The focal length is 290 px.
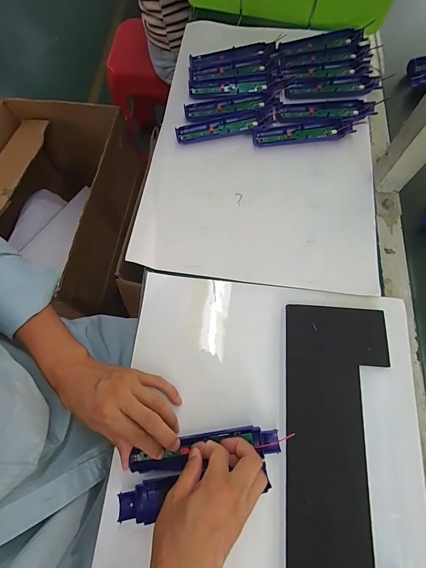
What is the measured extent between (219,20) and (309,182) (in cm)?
46.3

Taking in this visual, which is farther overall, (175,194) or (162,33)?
(162,33)

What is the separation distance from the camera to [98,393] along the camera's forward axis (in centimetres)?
32.4

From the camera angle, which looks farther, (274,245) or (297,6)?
(297,6)

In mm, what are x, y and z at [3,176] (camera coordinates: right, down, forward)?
(-601, -310, 835)

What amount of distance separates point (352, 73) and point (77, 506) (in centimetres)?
80.8

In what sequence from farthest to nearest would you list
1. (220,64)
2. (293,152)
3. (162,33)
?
1. (162,33)
2. (220,64)
3. (293,152)

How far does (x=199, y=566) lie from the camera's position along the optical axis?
23.6 centimetres

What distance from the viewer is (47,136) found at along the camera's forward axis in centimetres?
95.4

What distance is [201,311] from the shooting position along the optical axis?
1.399 ft

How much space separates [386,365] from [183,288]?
292 millimetres

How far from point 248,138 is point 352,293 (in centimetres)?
31.4

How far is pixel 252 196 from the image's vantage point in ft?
1.55

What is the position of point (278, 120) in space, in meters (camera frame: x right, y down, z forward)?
(0.115, -0.289, 0.515)

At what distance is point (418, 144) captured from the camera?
1.283 feet

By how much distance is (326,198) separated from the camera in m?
0.47

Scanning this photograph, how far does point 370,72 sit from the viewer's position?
0.55 meters

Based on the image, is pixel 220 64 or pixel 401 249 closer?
pixel 401 249

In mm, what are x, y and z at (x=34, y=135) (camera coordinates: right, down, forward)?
(-569, -474, 929)

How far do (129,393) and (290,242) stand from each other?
306mm

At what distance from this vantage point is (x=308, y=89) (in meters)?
0.55

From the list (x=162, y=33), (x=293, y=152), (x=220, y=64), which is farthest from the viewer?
(x=162, y=33)

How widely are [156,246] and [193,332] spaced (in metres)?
0.14
